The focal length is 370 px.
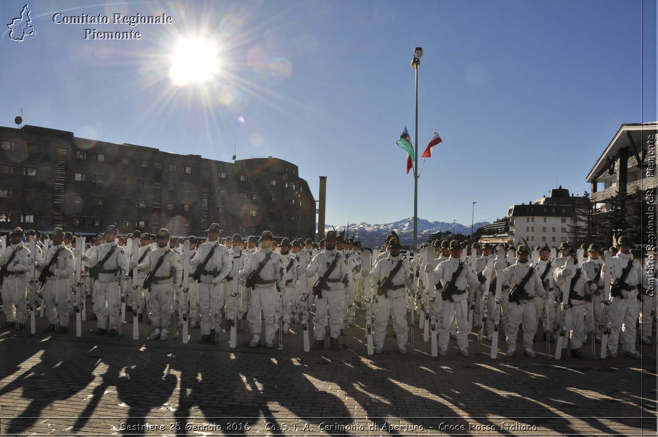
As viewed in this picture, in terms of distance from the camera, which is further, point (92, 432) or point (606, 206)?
point (606, 206)

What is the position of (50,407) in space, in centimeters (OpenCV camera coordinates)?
(-390, 265, 525)

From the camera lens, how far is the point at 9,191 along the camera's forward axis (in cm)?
3647

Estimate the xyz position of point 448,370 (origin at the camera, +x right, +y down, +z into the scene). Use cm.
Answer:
(233, 296, 731)

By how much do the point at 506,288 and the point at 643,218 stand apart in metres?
3.30

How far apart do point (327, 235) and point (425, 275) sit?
3.34m

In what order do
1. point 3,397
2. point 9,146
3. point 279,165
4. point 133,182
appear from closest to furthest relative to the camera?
point 3,397, point 9,146, point 133,182, point 279,165

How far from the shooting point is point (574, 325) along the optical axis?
28.2 feet

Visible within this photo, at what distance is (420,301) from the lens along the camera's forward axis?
36.7 feet

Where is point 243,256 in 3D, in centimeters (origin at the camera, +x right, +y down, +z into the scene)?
(-262, 116, 1150)

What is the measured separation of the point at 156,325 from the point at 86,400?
3.88 metres

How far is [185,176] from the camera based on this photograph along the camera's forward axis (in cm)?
4853

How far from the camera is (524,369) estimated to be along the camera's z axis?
24.4ft

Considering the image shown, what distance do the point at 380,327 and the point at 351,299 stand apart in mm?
3501

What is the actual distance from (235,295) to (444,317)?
473 centimetres

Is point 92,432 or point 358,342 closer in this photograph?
point 92,432

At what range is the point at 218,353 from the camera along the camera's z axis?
8148mm

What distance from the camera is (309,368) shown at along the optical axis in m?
7.22

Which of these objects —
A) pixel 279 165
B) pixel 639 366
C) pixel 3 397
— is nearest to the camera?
pixel 3 397

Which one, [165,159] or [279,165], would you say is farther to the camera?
[279,165]

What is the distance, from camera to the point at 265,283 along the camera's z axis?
8.66m

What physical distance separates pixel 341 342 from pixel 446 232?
152 ft

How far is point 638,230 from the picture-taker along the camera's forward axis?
22641 millimetres
